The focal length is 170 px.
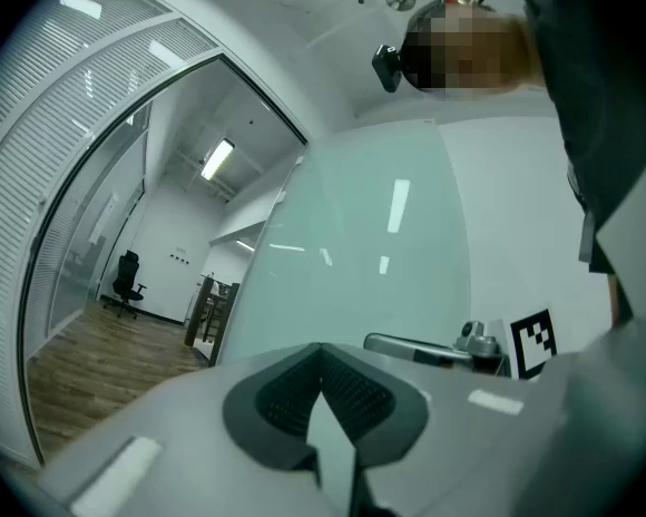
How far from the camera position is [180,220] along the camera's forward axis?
8.450 feet

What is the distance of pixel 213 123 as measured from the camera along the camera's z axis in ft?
6.02

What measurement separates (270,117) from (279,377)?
108.25 inches

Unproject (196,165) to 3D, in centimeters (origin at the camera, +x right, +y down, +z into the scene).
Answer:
(-227.5, -169.3, 239.3)

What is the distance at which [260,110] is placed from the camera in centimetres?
175.6

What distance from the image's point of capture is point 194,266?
9.221 ft

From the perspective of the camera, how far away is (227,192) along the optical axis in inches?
119.77

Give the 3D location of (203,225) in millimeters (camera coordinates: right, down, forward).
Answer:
(-2409, -673, 2945)

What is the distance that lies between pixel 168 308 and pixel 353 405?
12.292ft

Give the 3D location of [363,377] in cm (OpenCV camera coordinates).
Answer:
(1.9, 5.5, 6.6)

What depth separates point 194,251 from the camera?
9.232 feet

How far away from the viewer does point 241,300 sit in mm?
691

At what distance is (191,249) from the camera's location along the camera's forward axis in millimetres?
2756

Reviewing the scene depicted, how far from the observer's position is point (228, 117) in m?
1.79
